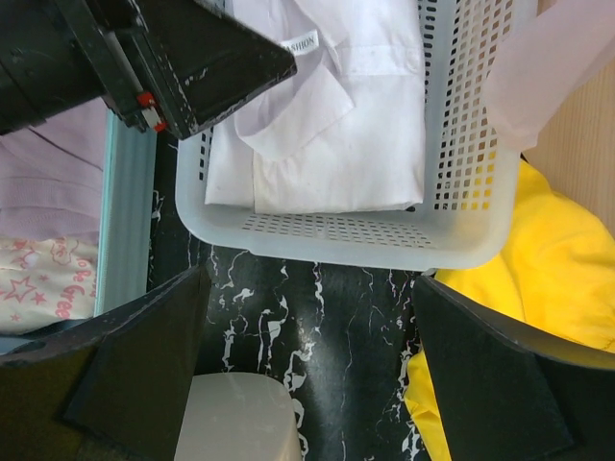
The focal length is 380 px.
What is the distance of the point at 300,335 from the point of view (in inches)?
15.83

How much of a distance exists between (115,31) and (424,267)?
0.818 feet

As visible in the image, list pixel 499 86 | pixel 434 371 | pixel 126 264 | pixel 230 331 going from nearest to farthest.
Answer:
pixel 434 371
pixel 499 86
pixel 126 264
pixel 230 331

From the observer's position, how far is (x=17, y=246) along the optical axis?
0.342 meters

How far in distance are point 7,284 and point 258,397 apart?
0.233 meters

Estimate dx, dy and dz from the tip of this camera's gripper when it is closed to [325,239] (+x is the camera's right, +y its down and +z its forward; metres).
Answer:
(0.013, -0.015, 0.154)

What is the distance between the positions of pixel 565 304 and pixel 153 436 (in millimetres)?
396

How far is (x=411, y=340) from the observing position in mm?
405

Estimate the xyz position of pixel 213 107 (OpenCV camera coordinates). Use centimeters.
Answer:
(-5.1, -6.7, 19.6)

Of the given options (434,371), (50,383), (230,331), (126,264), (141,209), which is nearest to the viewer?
(50,383)

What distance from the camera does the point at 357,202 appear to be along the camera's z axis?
0.354m

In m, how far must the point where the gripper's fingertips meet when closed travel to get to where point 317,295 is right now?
0.256

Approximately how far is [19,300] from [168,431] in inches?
11.02

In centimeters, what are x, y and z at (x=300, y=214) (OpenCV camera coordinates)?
(-1.1, -2.0, 37.0)

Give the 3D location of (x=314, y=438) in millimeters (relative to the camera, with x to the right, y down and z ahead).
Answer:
(4, 221, 405)

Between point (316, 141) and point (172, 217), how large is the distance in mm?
171

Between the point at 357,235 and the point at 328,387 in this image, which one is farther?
the point at 328,387

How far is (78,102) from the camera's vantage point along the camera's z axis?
0.609 ft

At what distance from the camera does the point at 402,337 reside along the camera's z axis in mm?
405

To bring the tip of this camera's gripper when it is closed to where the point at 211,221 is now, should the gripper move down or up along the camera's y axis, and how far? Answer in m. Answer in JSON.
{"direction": "up", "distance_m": 0.030}

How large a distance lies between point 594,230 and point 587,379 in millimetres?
346

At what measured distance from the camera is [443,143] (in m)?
0.384

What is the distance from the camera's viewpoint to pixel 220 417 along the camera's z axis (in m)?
0.286

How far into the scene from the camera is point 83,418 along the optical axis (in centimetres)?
7.0

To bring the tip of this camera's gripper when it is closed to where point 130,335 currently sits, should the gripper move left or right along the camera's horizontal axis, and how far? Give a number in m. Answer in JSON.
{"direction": "left", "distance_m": 0.041}

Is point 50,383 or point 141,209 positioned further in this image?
point 141,209

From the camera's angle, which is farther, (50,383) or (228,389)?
(228,389)
